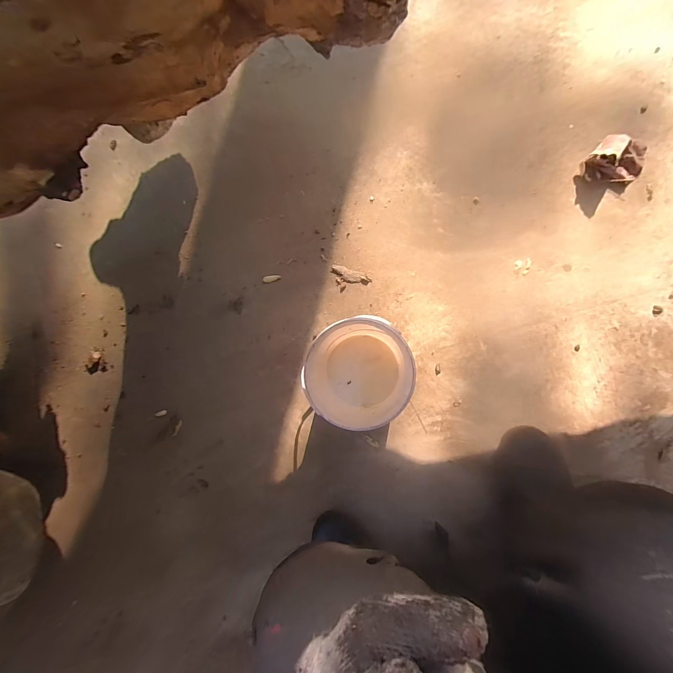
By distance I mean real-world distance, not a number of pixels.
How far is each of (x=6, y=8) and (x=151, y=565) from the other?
0.76m

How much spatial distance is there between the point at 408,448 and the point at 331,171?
54.9cm

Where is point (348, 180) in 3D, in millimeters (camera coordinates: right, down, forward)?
(23, -304, 634)

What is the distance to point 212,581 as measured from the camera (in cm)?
60.0

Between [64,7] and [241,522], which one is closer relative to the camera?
[64,7]

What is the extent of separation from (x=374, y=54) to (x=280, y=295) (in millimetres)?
517

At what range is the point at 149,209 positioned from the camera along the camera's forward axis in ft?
2.21

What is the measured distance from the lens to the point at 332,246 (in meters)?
0.63

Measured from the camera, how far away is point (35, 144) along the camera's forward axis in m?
0.23

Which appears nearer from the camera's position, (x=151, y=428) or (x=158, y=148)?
(x=151, y=428)

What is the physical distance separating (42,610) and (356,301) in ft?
2.67

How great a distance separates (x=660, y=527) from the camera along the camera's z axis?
0.20 meters

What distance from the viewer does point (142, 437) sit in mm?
618

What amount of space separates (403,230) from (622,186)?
38.6 cm

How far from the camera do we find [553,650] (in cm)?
20.2

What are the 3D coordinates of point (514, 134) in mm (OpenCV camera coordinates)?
(331, -375, 604)

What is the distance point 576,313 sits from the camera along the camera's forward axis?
57.0cm

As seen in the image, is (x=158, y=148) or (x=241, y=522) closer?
(x=241, y=522)

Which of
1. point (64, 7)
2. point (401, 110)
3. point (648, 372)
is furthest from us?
point (401, 110)

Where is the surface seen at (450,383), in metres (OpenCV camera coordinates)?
(0.205, 0.084, 0.583)

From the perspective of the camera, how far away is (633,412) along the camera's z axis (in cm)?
54.9

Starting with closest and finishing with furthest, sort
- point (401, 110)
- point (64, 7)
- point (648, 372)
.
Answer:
point (64, 7)
point (648, 372)
point (401, 110)

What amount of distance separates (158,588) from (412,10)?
1.23 meters
